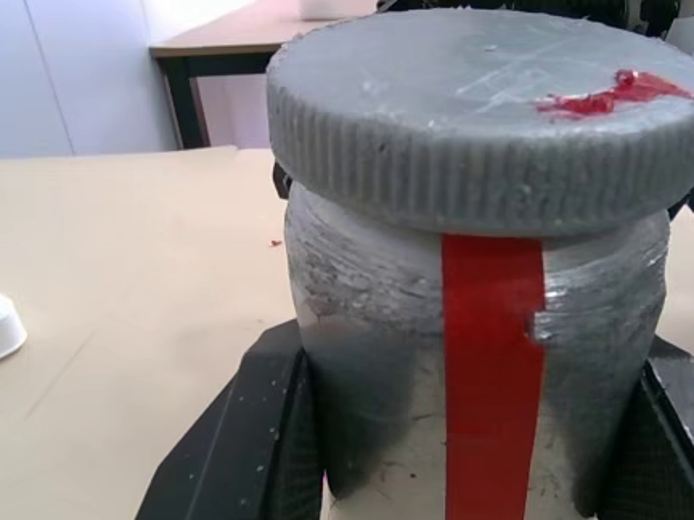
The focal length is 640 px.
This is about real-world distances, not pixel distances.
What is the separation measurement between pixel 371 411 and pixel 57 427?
11.53 inches

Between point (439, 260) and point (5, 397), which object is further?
point (5, 397)

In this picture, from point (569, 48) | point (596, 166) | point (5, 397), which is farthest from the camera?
point (5, 397)

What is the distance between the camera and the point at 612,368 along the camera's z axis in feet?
0.211

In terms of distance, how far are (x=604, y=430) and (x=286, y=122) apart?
4.9 centimetres

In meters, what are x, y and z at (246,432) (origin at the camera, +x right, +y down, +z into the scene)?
(-0.010, 0.018, 0.066)

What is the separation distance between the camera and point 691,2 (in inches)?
5.42

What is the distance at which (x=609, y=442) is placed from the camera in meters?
0.072

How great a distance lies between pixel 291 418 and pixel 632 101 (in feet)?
0.157

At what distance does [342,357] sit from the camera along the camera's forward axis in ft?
0.228

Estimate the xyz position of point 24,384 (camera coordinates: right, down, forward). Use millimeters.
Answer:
(-174, 68, 353)

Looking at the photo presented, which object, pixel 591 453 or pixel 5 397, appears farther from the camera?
pixel 5 397

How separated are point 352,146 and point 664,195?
30 millimetres

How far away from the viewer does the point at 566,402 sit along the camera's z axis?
64mm

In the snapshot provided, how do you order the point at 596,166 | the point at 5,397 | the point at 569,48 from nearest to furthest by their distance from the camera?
the point at 596,166
the point at 569,48
the point at 5,397

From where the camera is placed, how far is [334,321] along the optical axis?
6.8cm

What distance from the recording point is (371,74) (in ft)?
0.221

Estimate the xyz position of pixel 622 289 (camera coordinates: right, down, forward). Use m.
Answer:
(0.028, 0.003, 0.061)

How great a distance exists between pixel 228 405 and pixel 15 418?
306 millimetres

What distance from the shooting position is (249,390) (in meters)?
0.073

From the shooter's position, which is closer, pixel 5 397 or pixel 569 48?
pixel 569 48

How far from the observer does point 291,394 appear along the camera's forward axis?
7.2 centimetres

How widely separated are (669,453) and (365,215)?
0.131 ft
